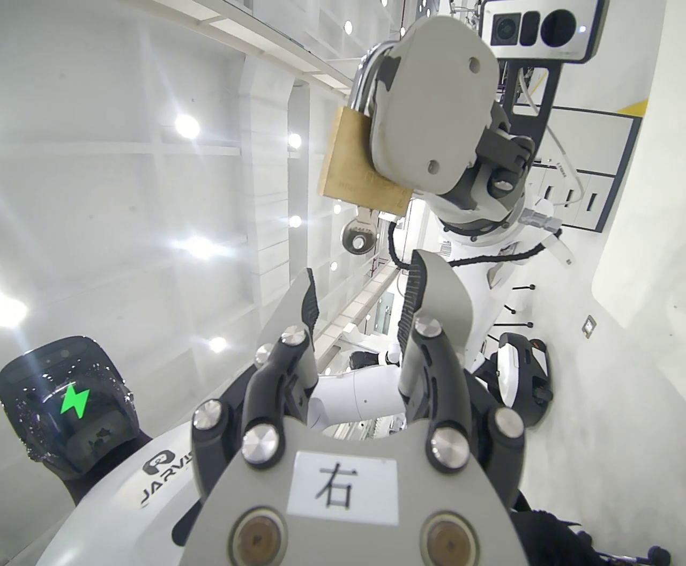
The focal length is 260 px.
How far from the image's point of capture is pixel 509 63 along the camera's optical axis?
15.0 centimetres

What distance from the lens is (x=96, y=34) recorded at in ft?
6.911

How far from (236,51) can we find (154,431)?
5629mm

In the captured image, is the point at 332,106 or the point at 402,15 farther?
the point at 402,15

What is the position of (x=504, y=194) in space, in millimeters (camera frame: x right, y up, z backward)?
(79, 37, -127)

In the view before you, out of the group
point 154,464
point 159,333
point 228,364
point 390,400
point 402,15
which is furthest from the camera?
point 402,15

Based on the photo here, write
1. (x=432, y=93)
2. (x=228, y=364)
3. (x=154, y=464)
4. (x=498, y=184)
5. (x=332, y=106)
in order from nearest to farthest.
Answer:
(x=432, y=93) → (x=498, y=184) → (x=154, y=464) → (x=228, y=364) → (x=332, y=106)

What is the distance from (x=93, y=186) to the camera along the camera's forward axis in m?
2.472

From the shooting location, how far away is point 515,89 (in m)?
0.163

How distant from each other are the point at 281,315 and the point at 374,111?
8.3cm

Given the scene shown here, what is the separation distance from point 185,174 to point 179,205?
39.6cm

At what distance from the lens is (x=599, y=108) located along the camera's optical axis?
80.79 inches

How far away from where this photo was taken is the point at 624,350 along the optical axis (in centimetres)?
119.5

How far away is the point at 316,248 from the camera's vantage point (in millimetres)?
5511

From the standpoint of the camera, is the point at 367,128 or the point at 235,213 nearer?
the point at 367,128

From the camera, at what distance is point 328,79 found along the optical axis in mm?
4218

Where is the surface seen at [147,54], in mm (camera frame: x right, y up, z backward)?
(-2191, 2338, -2526)

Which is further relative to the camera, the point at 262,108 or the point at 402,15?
the point at 402,15

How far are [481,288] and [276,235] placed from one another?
4.495 metres

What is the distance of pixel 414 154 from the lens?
0.093 m

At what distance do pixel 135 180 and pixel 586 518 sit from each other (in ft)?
14.987

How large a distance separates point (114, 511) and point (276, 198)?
4.424m

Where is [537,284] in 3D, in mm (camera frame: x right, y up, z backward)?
(1948, -166, -2549)
